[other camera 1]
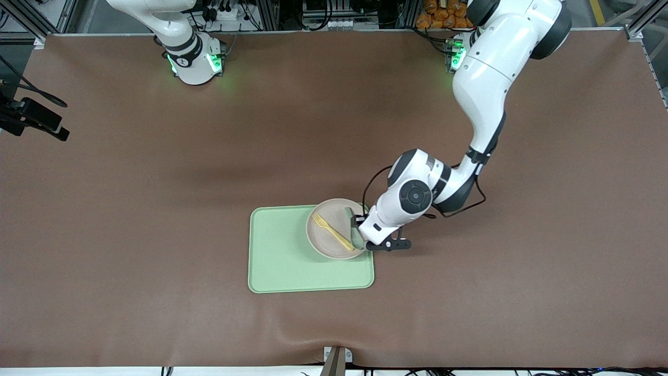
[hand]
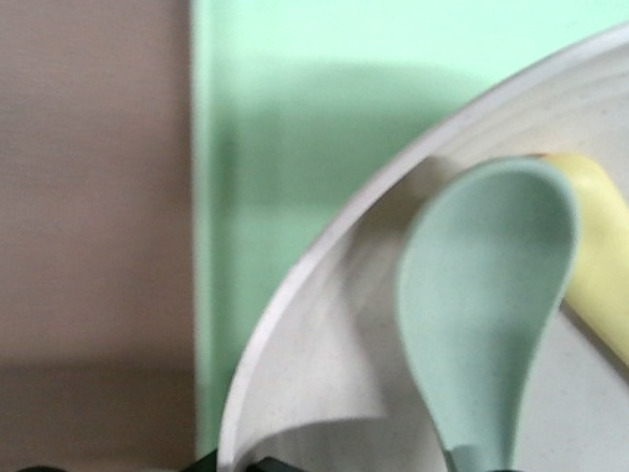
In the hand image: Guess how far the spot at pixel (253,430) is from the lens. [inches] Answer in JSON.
{"answer_in": 4.9}

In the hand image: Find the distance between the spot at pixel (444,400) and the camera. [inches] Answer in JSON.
{"answer_in": 5.1}

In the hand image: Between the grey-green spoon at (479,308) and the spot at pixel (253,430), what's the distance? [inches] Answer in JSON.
{"answer_in": 2.3}

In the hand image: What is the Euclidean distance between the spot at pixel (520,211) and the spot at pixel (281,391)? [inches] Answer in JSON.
{"answer_in": 2.7}

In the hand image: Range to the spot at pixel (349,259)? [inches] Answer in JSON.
{"answer_in": 5.2}

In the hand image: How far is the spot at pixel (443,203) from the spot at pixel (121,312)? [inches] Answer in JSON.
{"answer_in": 4.0}

